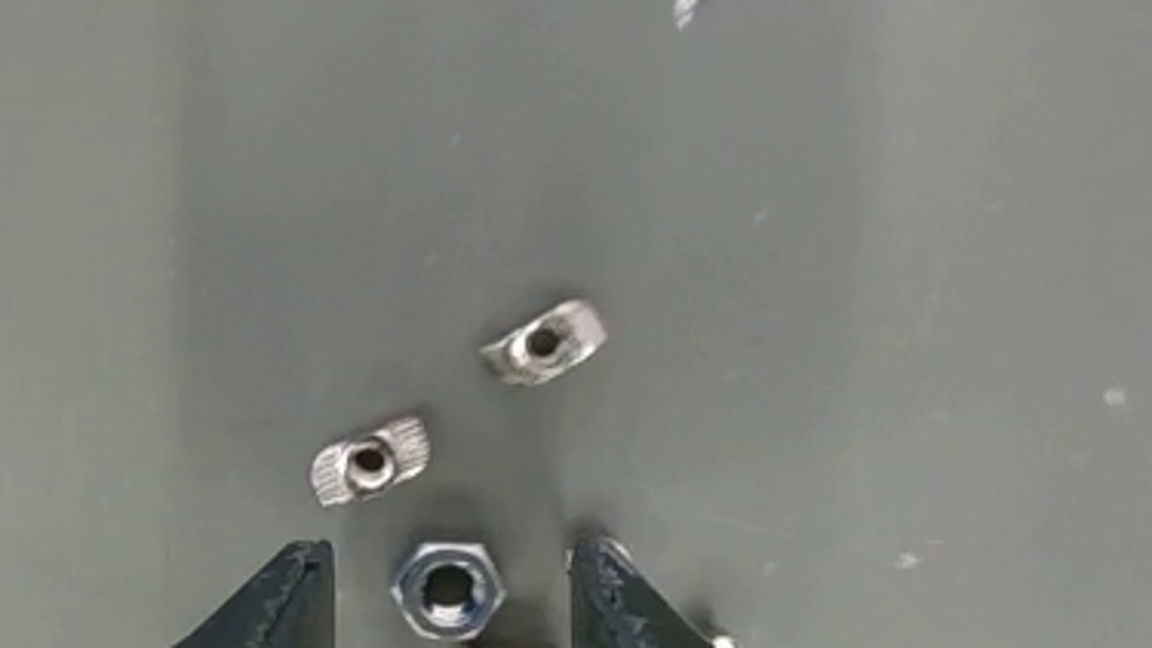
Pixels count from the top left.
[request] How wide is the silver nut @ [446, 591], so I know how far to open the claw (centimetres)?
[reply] 1.4 centimetres
